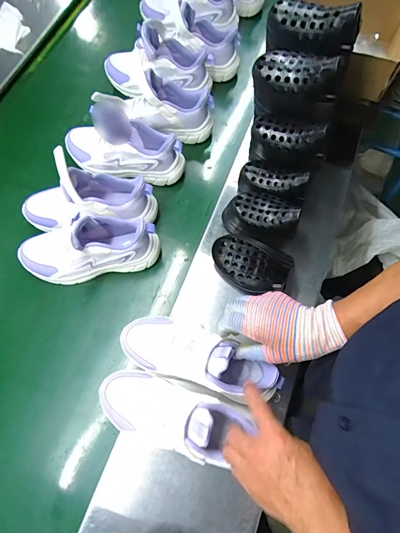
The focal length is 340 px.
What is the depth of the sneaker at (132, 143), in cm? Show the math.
Edge pixels: (71, 129), (176, 183)
Real size across the view ≈ 23.2 cm
Size in the image = sqrt((176 - 71)^2 + (183 - 129)^2) = 118 px
Depth = focal length * real size / size in the image = 340 * 23.2 / 118 = 66.8 cm
